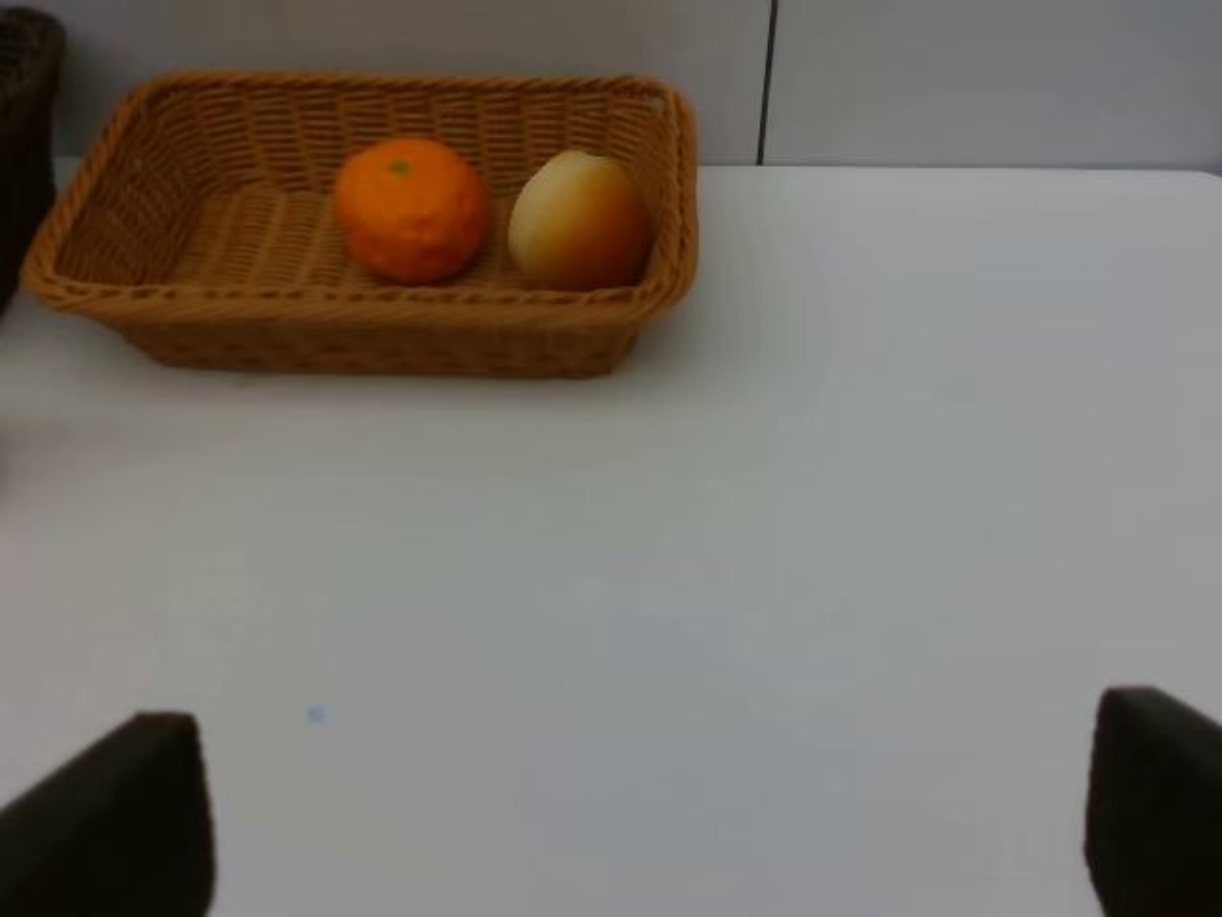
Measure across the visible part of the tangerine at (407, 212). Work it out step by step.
Actual size ≈ 7.2 cm
Edge pixels: (347, 236), (482, 183)
Apparent size = sqrt((482 - 347)^2 + (236 - 183)^2) = 145 px
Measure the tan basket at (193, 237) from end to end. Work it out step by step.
Actual size ≈ 29.8 cm
Edge pixels: (49, 216), (695, 230)
Apparent size = sqrt((695 - 49)^2 + (230 - 216)^2) = 646 px
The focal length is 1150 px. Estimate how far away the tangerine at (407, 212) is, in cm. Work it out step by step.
Distance = focal length * actual size / apparent size = 1150 * 7.2 / 145 = 57.1 cm
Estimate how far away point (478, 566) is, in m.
0.480
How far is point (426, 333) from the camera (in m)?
0.517
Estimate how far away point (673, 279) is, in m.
0.511
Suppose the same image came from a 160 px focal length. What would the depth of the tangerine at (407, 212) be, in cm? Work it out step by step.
Distance = focal length * actual size / apparent size = 160 * 7.2 / 145 = 7.9 cm
